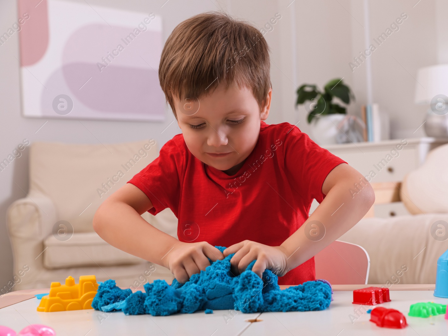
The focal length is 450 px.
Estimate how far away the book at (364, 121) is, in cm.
300.4
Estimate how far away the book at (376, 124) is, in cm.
294.1
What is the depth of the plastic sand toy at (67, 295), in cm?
56.8
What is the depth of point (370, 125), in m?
2.957
